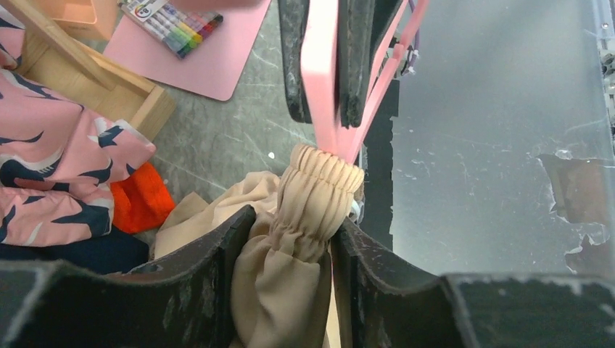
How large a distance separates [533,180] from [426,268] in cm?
23.5

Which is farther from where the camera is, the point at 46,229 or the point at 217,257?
the point at 46,229

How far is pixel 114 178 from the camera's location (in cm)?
38.1

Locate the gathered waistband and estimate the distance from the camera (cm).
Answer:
[319, 189], 10.1 cm

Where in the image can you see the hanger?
(319, 80)

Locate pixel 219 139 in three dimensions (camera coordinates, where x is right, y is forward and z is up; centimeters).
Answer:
(-13.3, 47.7, 5.6)

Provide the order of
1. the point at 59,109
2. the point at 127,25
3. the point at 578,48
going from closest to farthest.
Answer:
the point at 59,109
the point at 127,25
the point at 578,48

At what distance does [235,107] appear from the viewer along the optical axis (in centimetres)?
49.1

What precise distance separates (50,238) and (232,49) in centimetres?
36.1

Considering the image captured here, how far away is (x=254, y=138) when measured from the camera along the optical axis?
0.48 meters

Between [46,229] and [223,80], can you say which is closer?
[46,229]

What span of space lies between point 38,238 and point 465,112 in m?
0.60

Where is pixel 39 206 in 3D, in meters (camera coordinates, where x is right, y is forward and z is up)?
(-0.258, 0.298, -0.029)

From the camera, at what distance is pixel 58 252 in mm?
339

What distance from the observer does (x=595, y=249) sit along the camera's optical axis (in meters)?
0.48

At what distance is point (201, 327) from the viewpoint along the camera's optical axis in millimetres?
72

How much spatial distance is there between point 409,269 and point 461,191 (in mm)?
464

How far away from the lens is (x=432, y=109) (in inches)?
20.24

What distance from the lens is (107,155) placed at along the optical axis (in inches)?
14.08
